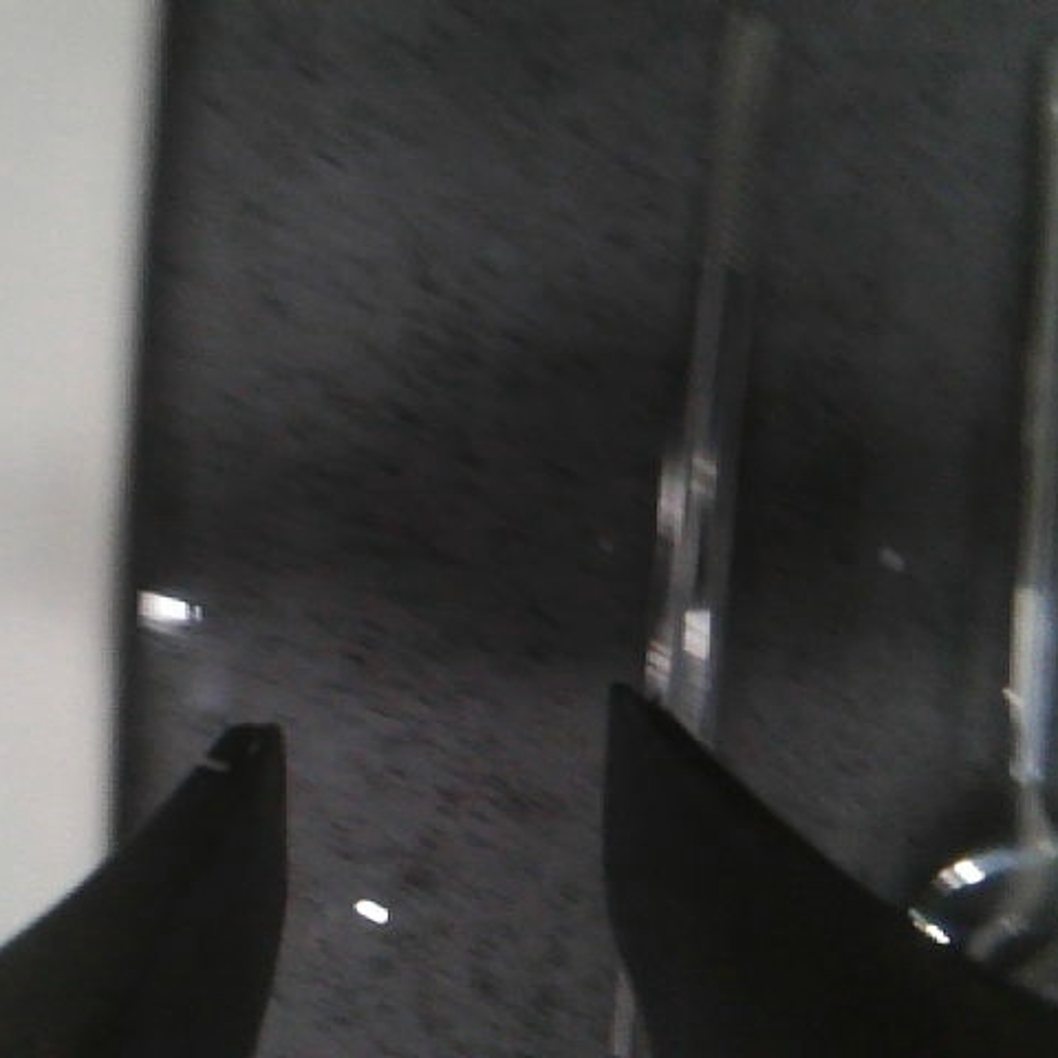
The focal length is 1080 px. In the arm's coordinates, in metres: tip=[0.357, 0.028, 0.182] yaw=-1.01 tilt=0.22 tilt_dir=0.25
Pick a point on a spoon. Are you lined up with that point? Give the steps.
Spoon: pixel (1017, 898)
Going straight down, the gripper lands at: (425, 632)
Offset right in the image: about 0.110 m
Offset up in the image: about -0.058 m
Image right, in the arm's axes = (cos(yaw), sin(yaw)) = (cos(-1.01), sin(-1.01)) = (0.532, -0.847)
Image up, in the arm's axes = (-sin(yaw), cos(yaw)) = (0.847, 0.532)
Move = offset right * image right + offset up * image up = 0.110 * (0.532, -0.847) + (-0.058) * (0.847, 0.532) = (0.009, -0.124) m
Target = tip + move = (0.357, 0.028) + (0.009, -0.124) = (0.366, -0.096) m
Distance to move = sqrt(0.009^2 + (-0.124)^2) = 0.124 m
Lined up (within 0.02 m)? 0.124 >= 0.02, so no
